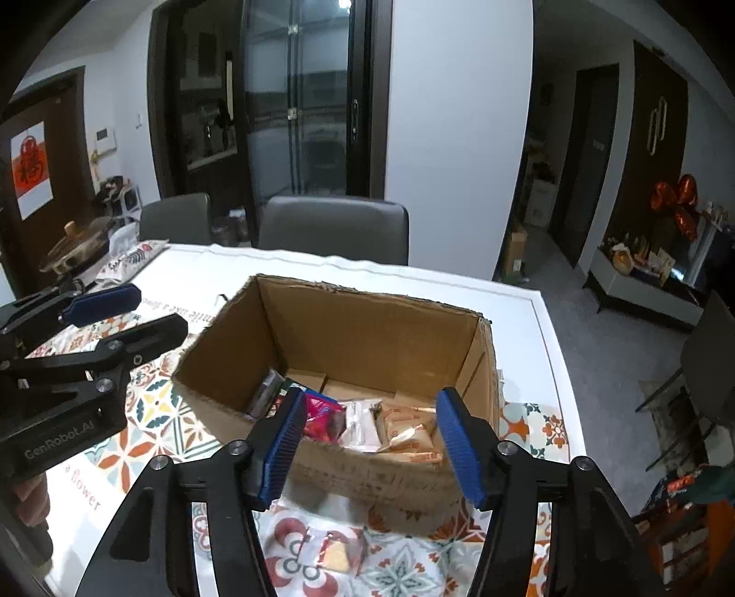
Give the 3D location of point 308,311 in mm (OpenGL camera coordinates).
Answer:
(-64, 5, -283)

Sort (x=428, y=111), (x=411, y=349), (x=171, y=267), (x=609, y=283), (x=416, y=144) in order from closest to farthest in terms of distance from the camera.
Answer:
1. (x=411, y=349)
2. (x=171, y=267)
3. (x=428, y=111)
4. (x=416, y=144)
5. (x=609, y=283)

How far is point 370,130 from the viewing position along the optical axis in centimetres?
107.3

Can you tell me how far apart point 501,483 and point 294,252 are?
2.173ft

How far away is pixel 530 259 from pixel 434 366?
2425 millimetres

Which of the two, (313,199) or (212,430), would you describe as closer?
(212,430)

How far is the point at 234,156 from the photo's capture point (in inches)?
80.82

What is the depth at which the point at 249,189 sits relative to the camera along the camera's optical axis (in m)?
1.43

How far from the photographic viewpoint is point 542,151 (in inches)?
105.14

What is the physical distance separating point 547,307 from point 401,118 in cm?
151.8

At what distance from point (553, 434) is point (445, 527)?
189mm

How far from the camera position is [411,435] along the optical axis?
0.24 m

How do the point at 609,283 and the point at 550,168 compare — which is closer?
the point at 609,283

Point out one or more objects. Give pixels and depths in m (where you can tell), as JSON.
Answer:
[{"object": "small wrapped snack", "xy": [329, 554], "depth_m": 0.193}, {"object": "open cardboard box", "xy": [359, 331], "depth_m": 0.285}, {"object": "pot", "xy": [76, 244]}]

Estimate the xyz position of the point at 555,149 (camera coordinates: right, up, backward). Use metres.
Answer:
(2.177, 1.978, -2.392)

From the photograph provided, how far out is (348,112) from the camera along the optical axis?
1071mm

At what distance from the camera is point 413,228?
4.304 feet

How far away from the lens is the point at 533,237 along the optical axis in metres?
2.65
